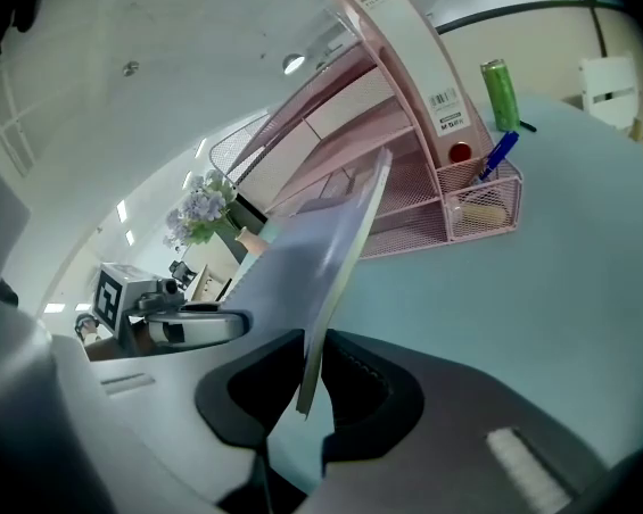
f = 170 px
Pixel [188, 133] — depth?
Roughly 207.5 centimeters
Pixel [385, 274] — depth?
Roughly 24.5 centimeters
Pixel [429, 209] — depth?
Roughly 25.5 centimeters
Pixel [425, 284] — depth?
Roughly 19.8 centimeters
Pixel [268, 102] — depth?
Roughly 329.4 centimeters
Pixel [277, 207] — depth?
Roughly 22.6 centimeters
